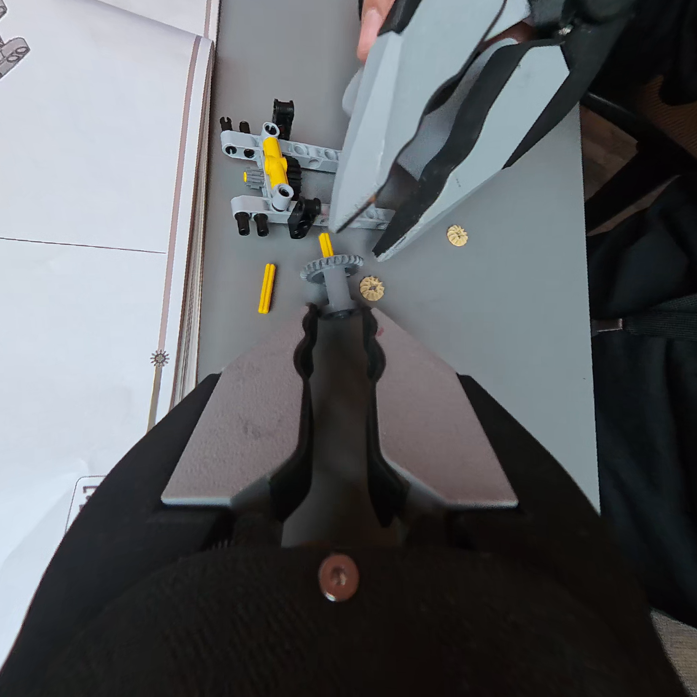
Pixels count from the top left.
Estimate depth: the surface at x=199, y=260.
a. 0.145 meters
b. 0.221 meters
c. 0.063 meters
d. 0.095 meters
a

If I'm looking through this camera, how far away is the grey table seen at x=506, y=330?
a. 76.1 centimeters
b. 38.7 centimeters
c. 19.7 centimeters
c

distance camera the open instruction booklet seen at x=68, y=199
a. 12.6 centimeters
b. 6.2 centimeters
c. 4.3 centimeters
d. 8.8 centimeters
a

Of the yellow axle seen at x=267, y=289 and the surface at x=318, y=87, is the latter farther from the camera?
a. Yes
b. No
a

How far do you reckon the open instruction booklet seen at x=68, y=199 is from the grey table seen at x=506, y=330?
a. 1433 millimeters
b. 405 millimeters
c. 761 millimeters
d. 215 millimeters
d

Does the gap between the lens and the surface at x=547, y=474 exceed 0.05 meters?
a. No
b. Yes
b

